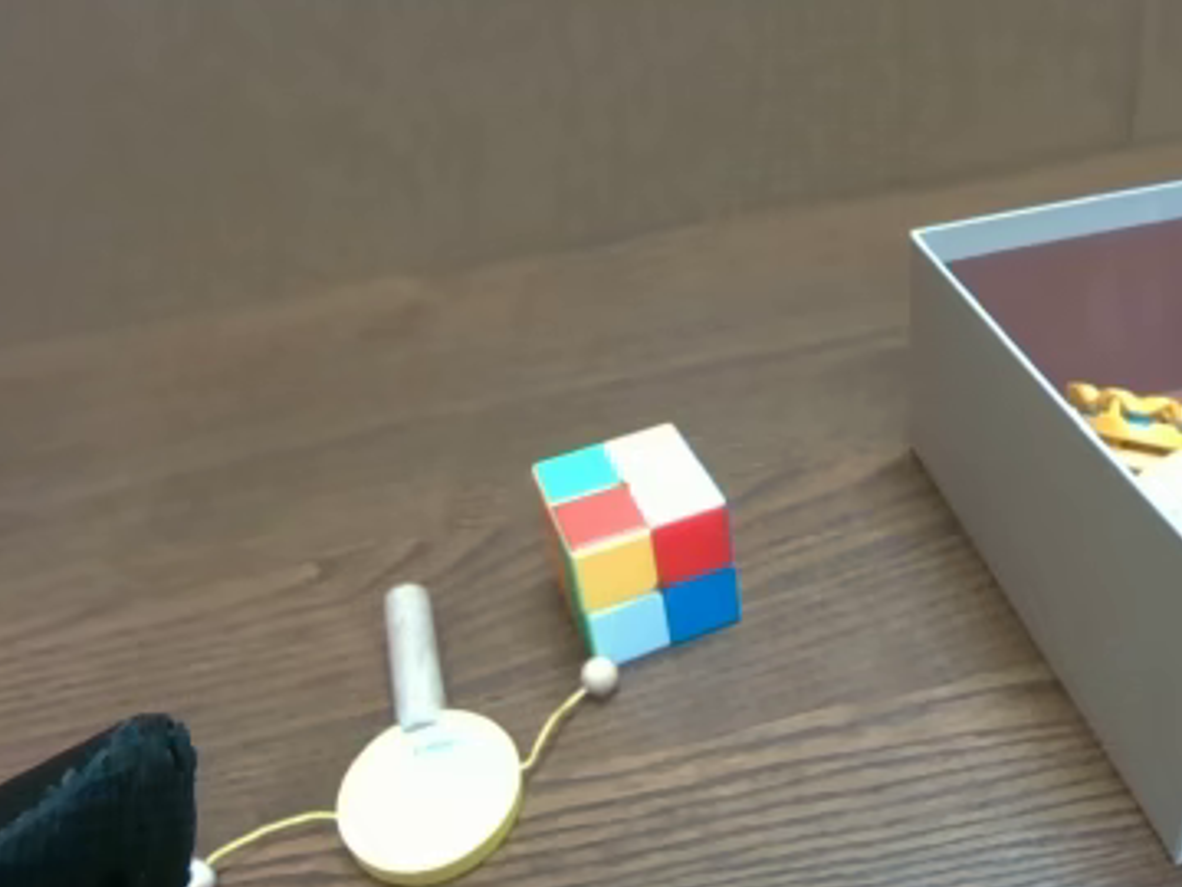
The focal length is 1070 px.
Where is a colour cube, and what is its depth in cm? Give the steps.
Pixel: (638, 517)
Endpoints: (613, 442), (673, 640)
Size in pixels = sqrt((673 - 613)^2 + (640 - 442)^2) = 207 px
Physical size: about 6.6 cm
Depth = focal length * physical size / size in pixels = 1070 * 6.6 / 207 = 34.1 cm
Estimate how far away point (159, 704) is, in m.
0.342
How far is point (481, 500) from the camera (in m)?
0.418
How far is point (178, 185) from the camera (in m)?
0.553
